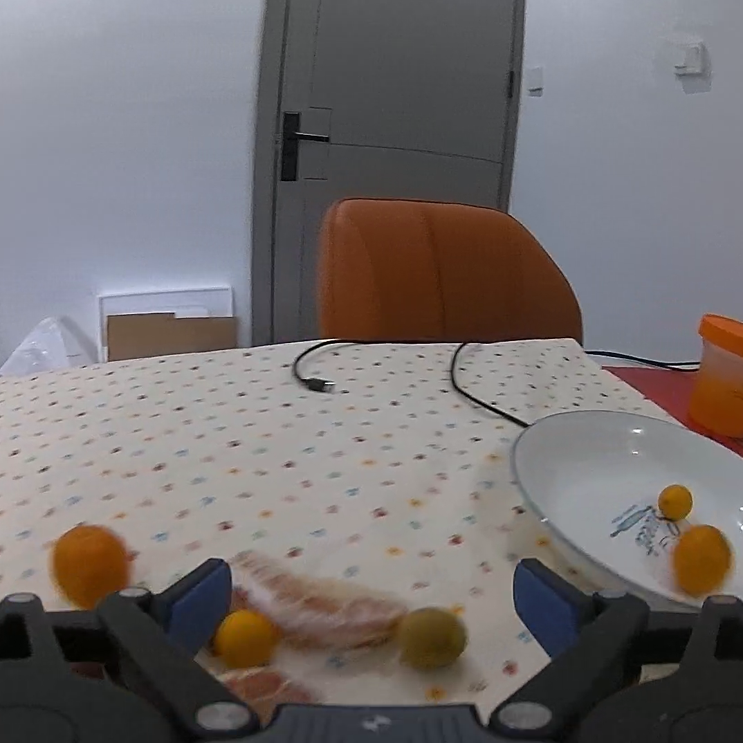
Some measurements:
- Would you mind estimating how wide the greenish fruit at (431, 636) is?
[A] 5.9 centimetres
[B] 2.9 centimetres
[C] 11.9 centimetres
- [B]
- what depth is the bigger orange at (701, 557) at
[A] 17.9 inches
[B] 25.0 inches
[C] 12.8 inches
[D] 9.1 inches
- [D]
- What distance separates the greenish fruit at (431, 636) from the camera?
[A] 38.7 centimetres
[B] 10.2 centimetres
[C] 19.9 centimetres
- [C]
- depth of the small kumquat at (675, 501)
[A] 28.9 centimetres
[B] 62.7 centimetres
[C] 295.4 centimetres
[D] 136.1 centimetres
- [A]
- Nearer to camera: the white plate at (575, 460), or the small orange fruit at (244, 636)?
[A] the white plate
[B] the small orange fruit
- [B]
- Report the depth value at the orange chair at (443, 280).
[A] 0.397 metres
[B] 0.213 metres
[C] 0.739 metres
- [C]
